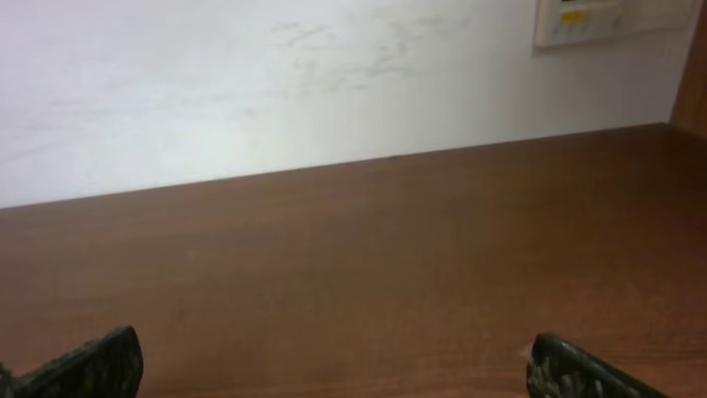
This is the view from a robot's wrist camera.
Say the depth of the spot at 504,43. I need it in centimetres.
58.0 cm.
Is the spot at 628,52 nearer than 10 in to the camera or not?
no
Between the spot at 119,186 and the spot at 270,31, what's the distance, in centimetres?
I'd say 33.5 cm.
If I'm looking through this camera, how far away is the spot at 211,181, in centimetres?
Approximately 62.2 cm.
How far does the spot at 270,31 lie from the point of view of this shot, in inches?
About 21.1 in from the camera.
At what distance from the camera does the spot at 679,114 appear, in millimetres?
Roughly 648 mm.
